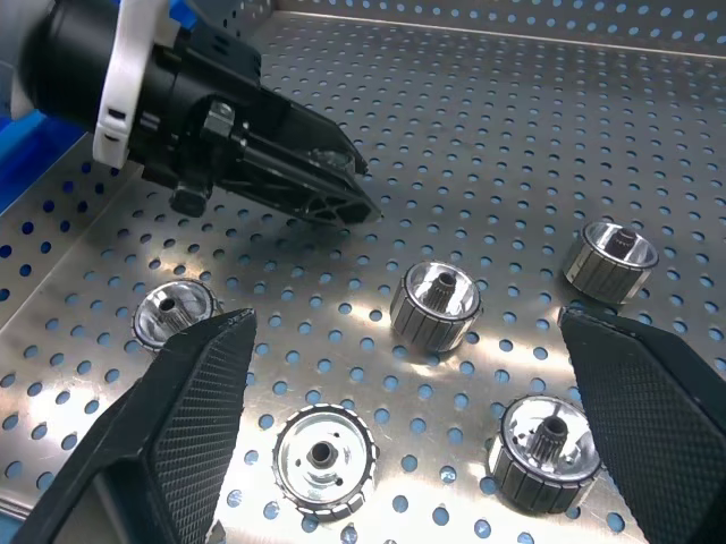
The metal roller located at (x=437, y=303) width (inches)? about 1.4 in
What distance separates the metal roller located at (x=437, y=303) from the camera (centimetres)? about 19.5 cm
